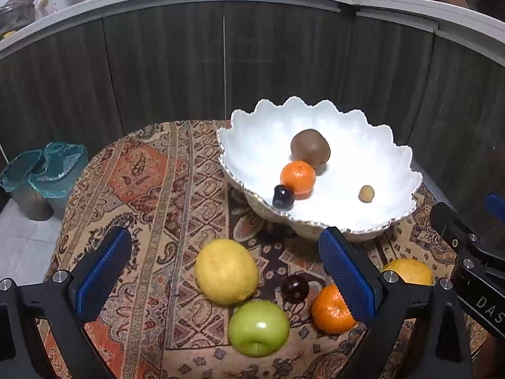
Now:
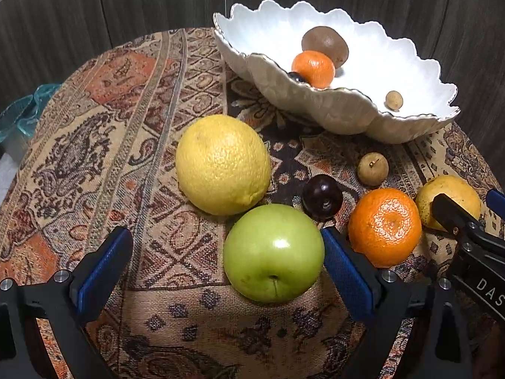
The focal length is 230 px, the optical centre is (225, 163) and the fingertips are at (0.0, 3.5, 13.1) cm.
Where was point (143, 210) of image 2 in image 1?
[172, 298]
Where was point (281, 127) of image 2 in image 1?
[270, 230]
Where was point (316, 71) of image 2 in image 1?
[300, 182]
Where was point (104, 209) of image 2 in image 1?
[143, 296]
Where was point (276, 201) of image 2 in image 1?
[262, 293]
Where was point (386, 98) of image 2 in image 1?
[360, 192]
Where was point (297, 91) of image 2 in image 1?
[279, 217]
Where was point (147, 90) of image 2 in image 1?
[163, 194]
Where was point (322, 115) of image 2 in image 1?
[297, 232]
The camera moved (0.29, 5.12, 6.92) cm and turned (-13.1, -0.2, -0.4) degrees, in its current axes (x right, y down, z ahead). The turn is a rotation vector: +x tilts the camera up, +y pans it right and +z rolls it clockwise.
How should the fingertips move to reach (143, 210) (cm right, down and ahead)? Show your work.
Match in image 1: (172, 298)
Lens distortion: too large to triangulate
Depth by eye ~ 14.1 cm
Right of the camera ~ -5.3 cm
Down from the camera ~ 3.1 cm
Offset = (right, down, depth) - fingertips = (-5.3, 3.1, 14.1) - (0.0, 3.5, 13.1) = (-5.3, -0.4, 1.0) cm
Between the fingers? no
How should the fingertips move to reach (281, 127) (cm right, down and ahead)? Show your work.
Match in image 1: (270, 230)
Lens distortion: too large to triangulate
Depth by eye ~ 19.4 cm
Right of the camera ~ 4.9 cm
Down from the camera ~ -3.1 cm
Offset = (right, down, depth) - fingertips = (4.9, -3.1, 19.4) - (0.0, 3.5, 13.1) = (4.9, -6.6, 6.3) cm
Between the fingers? no
